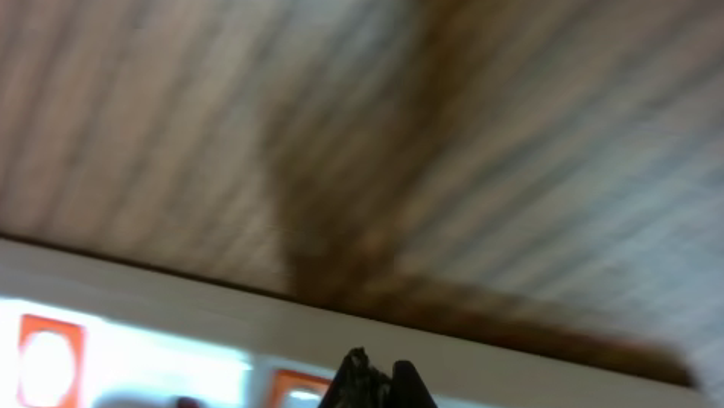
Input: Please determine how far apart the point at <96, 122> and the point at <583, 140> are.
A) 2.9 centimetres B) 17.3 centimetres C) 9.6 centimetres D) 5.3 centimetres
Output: C)
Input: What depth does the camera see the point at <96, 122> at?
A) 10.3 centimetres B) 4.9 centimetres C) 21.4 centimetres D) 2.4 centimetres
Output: A)
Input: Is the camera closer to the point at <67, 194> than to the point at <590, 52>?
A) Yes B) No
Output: B)
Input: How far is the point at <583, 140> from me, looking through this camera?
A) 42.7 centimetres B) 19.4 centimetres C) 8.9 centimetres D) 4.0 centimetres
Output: C)
